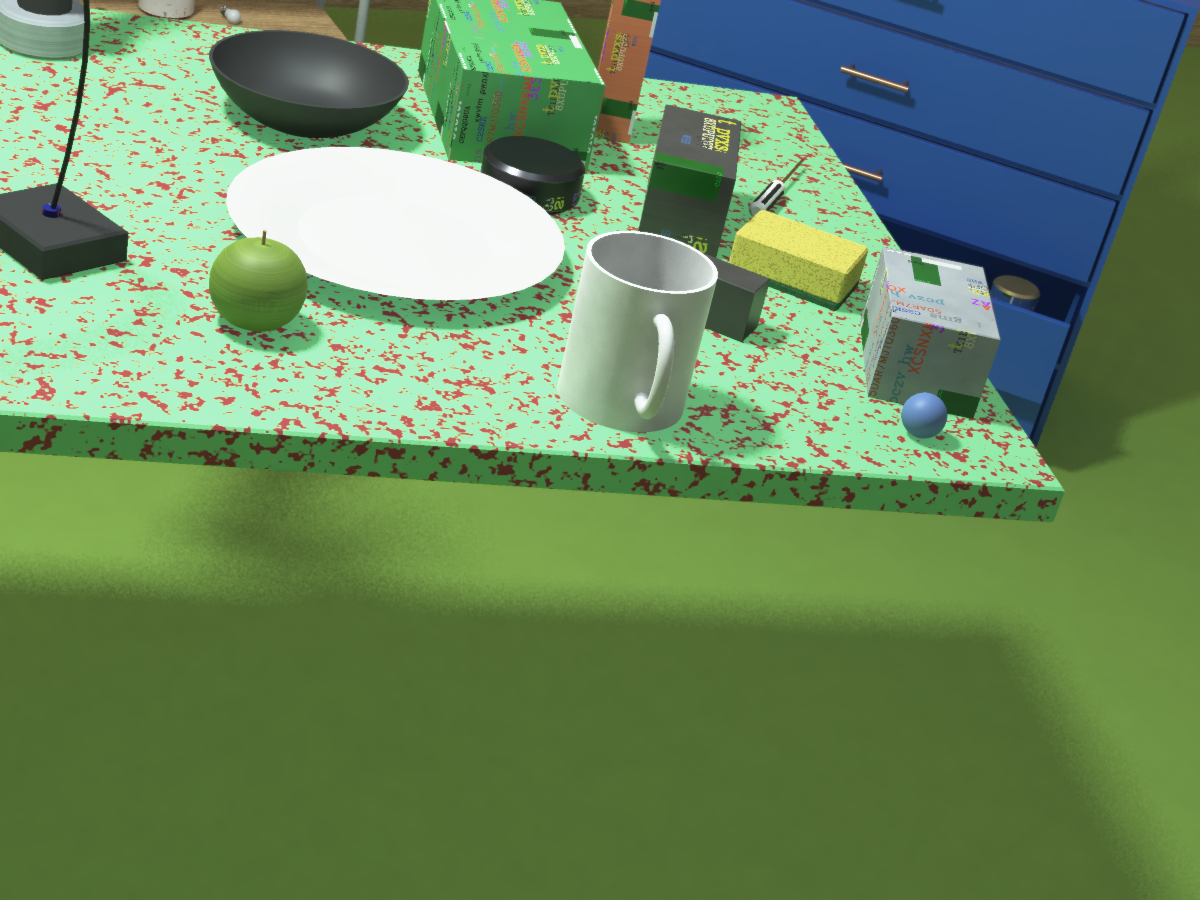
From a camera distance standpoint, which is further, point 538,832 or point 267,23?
point 267,23

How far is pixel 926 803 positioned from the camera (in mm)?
2275

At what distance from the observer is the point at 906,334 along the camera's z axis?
4.493 ft

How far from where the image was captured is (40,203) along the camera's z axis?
4.410 feet

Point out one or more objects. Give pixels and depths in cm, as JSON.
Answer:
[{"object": "ball", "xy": [924, 415], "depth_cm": 133.9}]

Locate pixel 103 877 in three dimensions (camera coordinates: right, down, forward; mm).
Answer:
(-499, 430, 1919)

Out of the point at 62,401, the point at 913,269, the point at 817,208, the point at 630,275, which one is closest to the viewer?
the point at 62,401

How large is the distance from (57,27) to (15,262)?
1.237 ft

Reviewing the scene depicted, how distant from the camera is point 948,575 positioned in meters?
2.718

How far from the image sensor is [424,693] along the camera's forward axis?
2.264m

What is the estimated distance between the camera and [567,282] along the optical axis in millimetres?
1461

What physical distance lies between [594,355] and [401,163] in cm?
36.3

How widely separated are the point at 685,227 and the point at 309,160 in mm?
305

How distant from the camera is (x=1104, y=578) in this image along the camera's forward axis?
279.6cm

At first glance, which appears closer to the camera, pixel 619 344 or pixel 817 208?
pixel 619 344

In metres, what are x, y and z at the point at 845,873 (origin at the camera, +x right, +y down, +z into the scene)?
(0.276, 0.476, 2.142)

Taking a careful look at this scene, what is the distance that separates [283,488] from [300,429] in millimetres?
1388

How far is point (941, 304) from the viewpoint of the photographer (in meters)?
1.397
